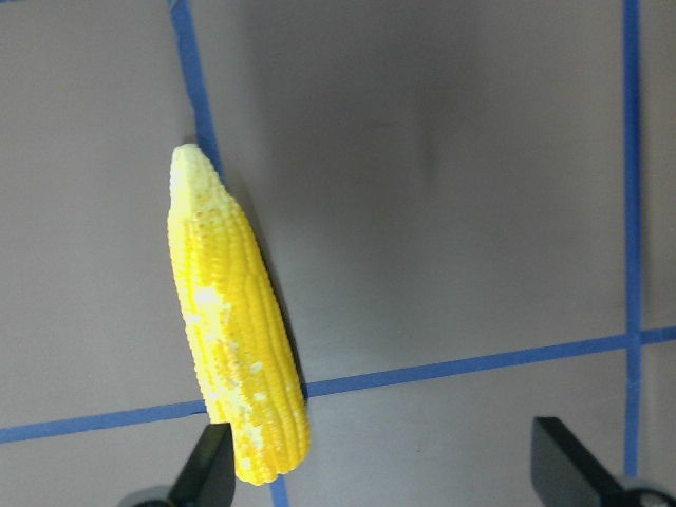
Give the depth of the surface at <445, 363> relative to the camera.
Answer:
30.9 cm from the camera.
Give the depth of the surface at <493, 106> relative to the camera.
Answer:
27.2 cm from the camera.
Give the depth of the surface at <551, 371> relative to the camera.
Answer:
31.6 cm from the camera.
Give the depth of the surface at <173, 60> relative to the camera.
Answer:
25.4 cm from the camera.
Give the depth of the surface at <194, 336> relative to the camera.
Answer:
25.0 cm from the camera.
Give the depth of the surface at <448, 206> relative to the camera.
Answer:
28.4 cm from the camera.
